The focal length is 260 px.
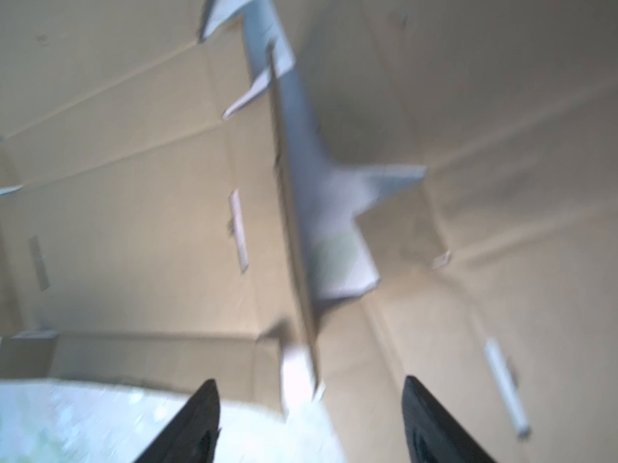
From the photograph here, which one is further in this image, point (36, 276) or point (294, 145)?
point (36, 276)

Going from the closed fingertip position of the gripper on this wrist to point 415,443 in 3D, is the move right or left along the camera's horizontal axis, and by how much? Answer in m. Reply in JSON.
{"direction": "right", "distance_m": 0.035}

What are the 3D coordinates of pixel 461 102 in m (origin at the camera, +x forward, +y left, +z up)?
(0.148, -0.084, 0.066)

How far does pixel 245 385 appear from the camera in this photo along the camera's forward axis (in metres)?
0.220

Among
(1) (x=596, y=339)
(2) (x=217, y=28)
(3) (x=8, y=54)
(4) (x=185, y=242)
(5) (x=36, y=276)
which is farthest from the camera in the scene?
(5) (x=36, y=276)

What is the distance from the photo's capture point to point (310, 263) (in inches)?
7.44

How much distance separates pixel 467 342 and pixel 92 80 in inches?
14.25

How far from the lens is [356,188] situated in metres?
0.172

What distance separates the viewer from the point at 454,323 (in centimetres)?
16.0

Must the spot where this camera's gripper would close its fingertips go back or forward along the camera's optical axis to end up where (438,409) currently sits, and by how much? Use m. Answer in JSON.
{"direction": "back", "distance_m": 0.017}

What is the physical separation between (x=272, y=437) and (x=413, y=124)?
25.2cm

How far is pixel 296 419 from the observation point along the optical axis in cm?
20.9

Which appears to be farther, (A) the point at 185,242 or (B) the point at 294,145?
(A) the point at 185,242

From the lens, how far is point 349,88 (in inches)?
6.55

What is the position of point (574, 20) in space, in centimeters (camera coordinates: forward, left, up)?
(12.9, -12.5, 9.4)

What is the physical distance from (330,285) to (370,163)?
0.082 m

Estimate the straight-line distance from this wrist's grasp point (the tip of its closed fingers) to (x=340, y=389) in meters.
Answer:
0.118

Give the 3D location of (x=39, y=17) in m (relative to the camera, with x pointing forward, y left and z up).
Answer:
(0.257, 0.258, 0.192)

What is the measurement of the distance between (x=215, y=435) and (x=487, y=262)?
157mm

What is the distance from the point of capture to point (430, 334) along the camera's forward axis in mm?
166

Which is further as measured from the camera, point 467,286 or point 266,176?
point 266,176

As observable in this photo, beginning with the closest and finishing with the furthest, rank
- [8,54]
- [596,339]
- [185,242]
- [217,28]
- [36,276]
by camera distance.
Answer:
1. [596,339]
2. [217,28]
3. [185,242]
4. [8,54]
5. [36,276]

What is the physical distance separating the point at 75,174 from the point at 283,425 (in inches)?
12.00

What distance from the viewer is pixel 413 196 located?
0.161m

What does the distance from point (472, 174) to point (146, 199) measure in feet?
0.839

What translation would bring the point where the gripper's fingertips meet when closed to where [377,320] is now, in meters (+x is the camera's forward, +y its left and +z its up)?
(0.084, -0.049, -0.003)

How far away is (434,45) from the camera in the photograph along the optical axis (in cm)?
14.9
